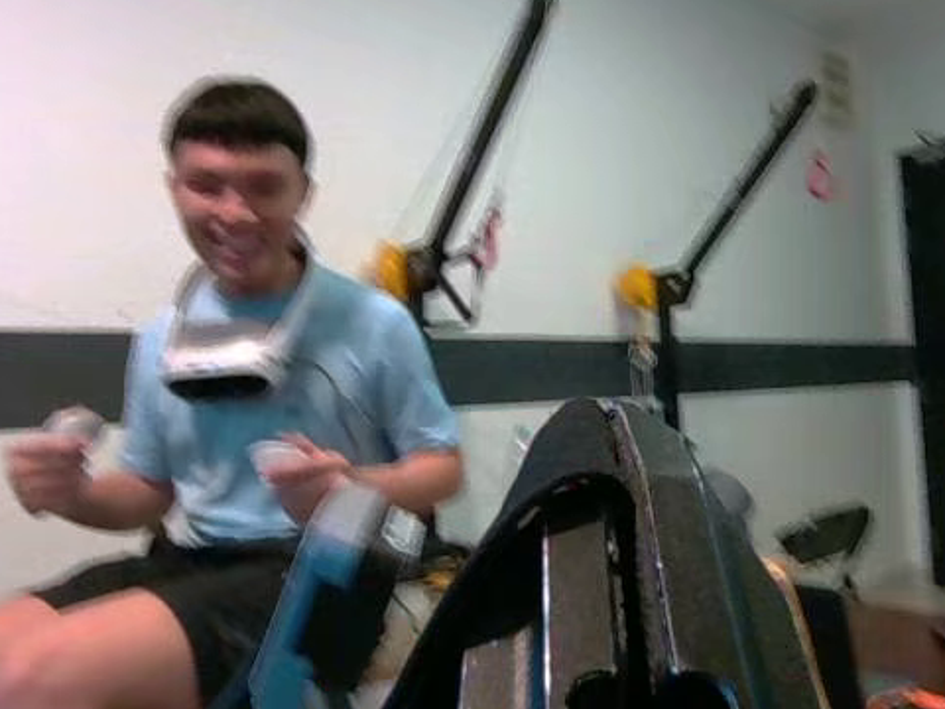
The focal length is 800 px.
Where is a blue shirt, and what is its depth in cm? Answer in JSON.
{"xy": [361, 390], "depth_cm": 121.9}
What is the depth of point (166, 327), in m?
1.203
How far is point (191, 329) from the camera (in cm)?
117.1
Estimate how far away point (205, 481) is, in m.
1.180
